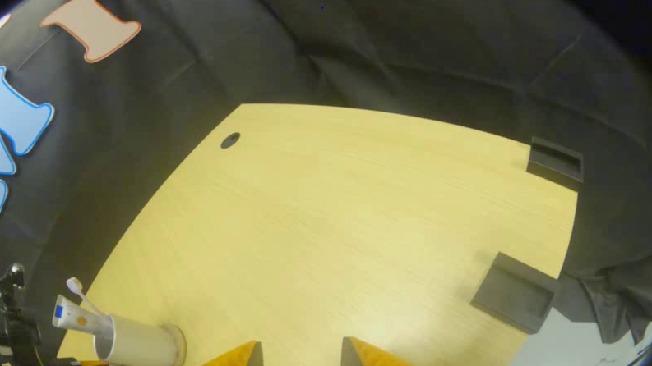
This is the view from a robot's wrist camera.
Q: Give the 3D distance separating pixel (210, 187) and pixel (202, 43). Answer in centimetres.
A: 50.5 cm
Q: What's the camera's distance to pixel (326, 43) in centimetres?
A: 62.0 cm
Q: Compared with pixel (321, 95), is pixel (468, 176) closer to the camera? Answer yes or no.
A: yes
Q: Pixel (202, 43) or pixel (210, 187), farther from camera?
A: pixel (202, 43)
Q: Distance from camera to pixel (130, 253): does it exceed 22 cm? Answer yes or no.
A: yes
Q: what depth is pixel (156, 238) at
Answer in centimetres.
A: 46.2 cm
Q: how far away is pixel (468, 176) from pixel (156, 238)
Answer in centimetres.
A: 56.8 cm
